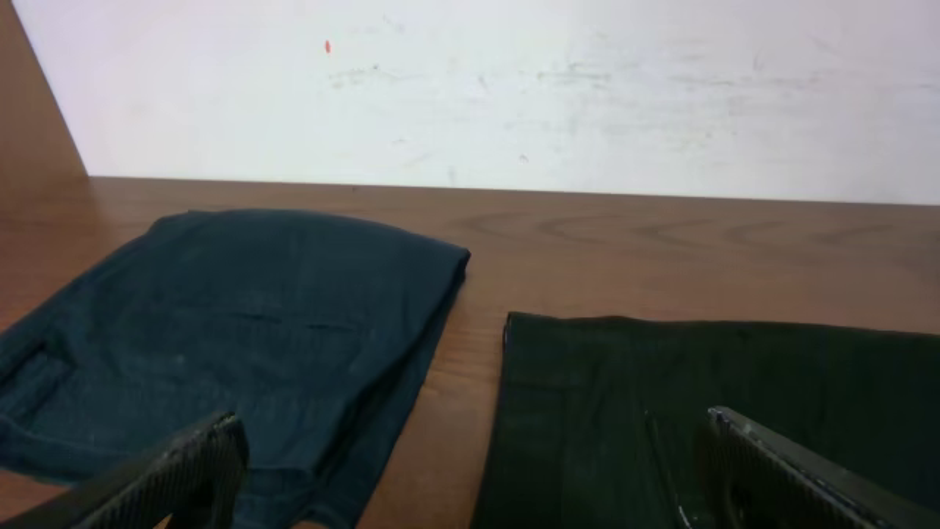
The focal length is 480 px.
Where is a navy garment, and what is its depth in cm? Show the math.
Position in the image: (259, 313)
Endpoints: (37, 308), (412, 400)
Size in pixels = sqrt((412 - 37)^2 + (400 - 308)^2) = 386 px
Actual size ≈ 24.6 cm
Depth = focal length * actual size / size in pixels = 480 * 24.6 / 386 = 30.6 cm
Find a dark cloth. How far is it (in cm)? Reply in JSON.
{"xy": [614, 381], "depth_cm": 31.8}
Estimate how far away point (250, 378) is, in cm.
27.7
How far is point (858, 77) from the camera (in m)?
0.517
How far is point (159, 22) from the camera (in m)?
0.521
